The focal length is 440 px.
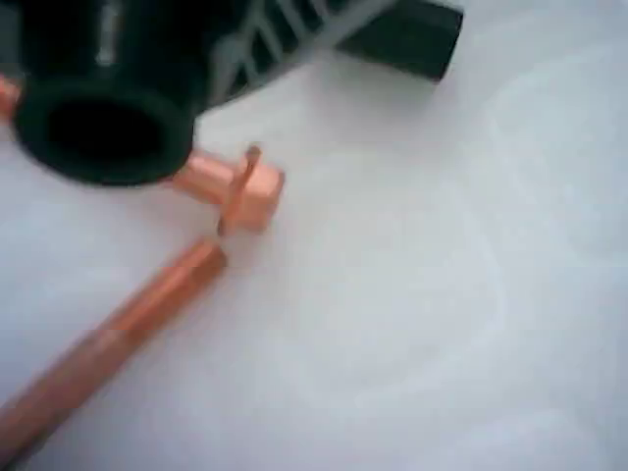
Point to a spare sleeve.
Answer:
[407,38]

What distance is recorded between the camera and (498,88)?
217 millimetres

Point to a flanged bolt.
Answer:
(241, 192)

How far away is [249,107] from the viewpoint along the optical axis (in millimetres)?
212

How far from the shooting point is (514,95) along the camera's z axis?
0.22 m

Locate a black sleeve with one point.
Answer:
[98,127]

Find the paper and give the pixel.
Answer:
(441, 295)
